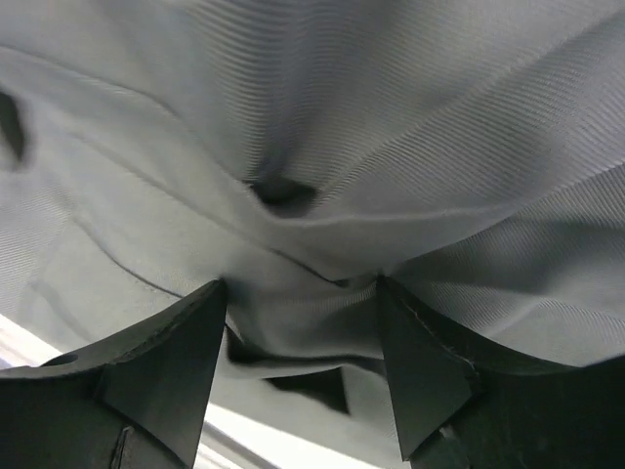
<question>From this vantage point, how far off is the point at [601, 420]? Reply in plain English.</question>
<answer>Looks like 3.7 centimeters.</answer>
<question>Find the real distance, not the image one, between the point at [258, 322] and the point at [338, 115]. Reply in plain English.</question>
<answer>Roughly 9.1 centimeters.</answer>
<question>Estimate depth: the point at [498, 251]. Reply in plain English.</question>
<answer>Depth: 12.0 centimeters.</answer>
